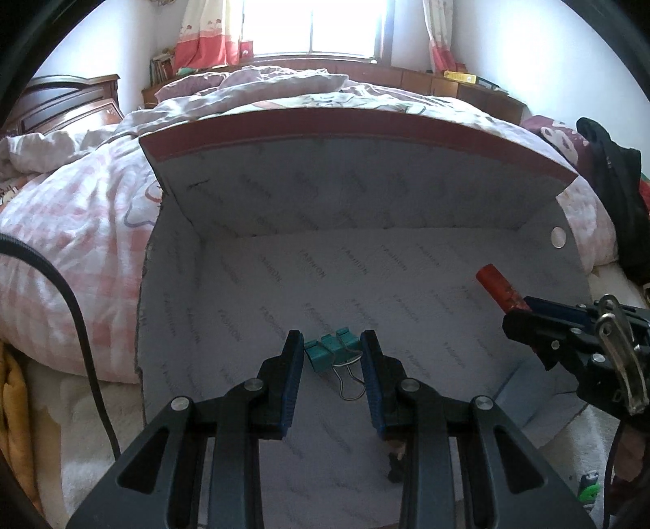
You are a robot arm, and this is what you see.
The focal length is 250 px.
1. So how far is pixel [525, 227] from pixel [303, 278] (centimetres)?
They're about 20.7 centimetres apart.
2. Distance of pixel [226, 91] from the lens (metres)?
Pixel [226, 91] sits about 0.315 metres away.
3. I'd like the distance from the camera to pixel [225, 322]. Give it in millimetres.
It's roughly 135 millimetres from the lens.
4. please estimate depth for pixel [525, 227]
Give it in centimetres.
Estimated at 17.9 centimetres.
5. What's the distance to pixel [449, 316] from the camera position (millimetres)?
It's about 149 millimetres away.
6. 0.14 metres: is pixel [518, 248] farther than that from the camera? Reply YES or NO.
YES.
